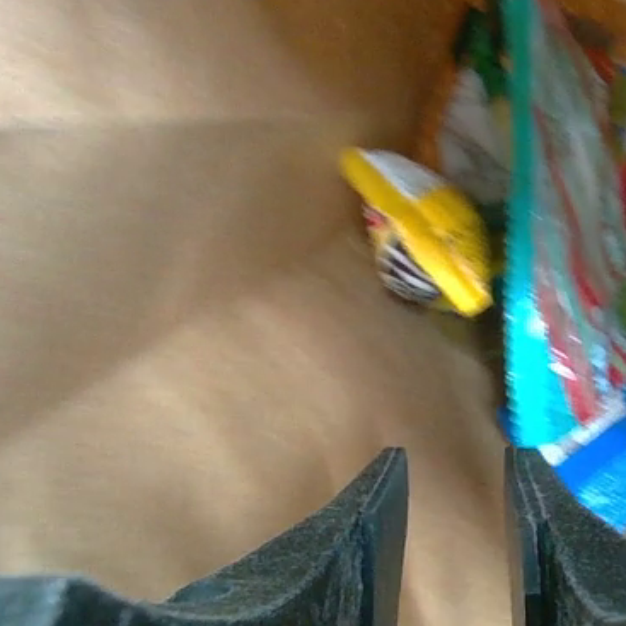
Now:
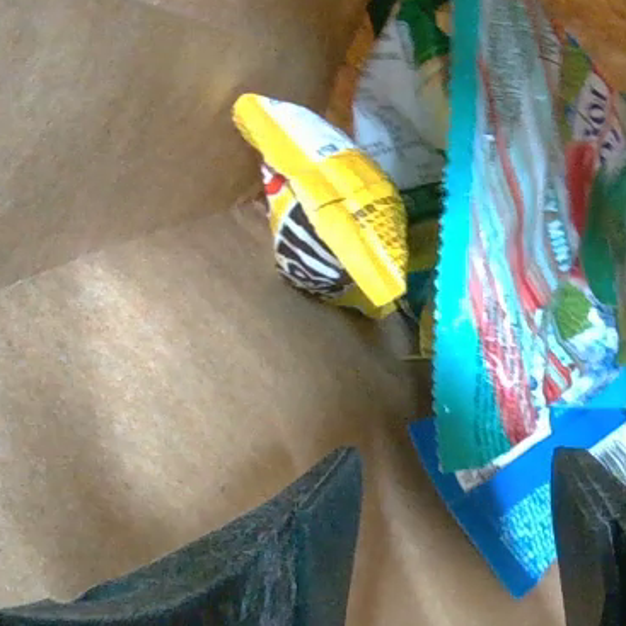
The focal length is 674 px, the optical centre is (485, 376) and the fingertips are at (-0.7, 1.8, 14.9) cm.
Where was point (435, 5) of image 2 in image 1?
[501, 53]
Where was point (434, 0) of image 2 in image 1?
[499, 50]
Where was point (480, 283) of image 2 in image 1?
[545, 291]
